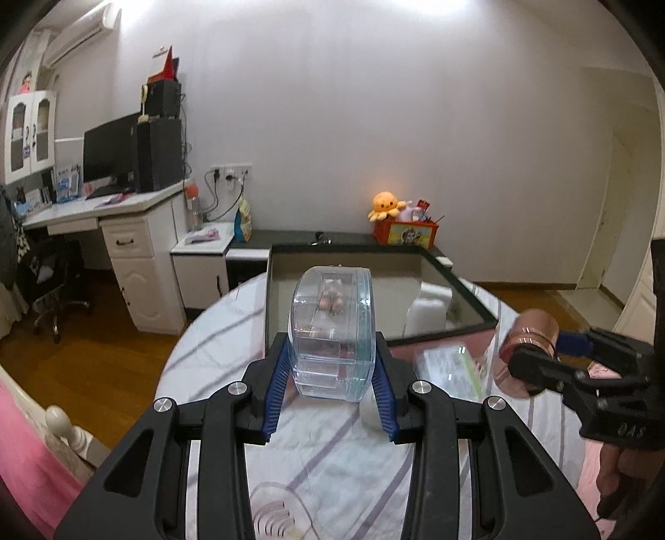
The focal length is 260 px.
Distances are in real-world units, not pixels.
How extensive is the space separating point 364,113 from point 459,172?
2.338 feet

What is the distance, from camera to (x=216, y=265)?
3.865ft

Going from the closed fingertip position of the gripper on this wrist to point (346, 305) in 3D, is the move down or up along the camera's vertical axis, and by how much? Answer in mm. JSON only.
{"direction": "up", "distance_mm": 22}

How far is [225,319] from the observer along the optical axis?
1.078 feet

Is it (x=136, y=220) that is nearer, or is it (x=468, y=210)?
(x=136, y=220)

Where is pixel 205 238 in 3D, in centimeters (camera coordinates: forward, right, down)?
(122.1, -62.4, -17.9)

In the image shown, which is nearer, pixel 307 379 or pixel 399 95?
pixel 307 379

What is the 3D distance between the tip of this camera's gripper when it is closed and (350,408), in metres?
0.142

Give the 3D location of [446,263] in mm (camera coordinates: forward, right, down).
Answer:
(1271, 647, -49)

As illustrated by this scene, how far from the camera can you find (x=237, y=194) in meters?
1.375

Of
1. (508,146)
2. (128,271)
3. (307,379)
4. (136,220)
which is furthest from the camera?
(508,146)

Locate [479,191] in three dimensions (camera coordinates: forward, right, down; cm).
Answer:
(147.0, 105.7, -56.3)

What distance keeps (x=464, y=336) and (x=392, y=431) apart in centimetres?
24.2

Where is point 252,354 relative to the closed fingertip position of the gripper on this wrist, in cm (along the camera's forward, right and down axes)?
(14.9, -8.5, 6.1)

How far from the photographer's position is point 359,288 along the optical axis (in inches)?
4.29

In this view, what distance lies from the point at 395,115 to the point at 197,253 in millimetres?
1307

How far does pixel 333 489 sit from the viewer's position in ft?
0.497

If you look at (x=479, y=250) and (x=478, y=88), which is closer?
(x=478, y=88)

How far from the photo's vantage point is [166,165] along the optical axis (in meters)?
1.054

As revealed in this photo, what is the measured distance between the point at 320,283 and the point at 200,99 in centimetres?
156.4

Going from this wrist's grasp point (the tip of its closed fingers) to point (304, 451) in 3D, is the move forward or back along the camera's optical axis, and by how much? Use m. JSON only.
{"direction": "forward", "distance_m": 0.053}

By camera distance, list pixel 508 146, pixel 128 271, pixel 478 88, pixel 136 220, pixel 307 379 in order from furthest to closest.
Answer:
1. pixel 508 146
2. pixel 478 88
3. pixel 128 271
4. pixel 136 220
5. pixel 307 379

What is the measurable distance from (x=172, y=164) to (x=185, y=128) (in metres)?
0.265

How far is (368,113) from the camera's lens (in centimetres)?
122.0

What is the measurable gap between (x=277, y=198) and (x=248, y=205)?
177mm

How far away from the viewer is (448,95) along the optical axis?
115.5cm

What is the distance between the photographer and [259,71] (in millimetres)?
1051
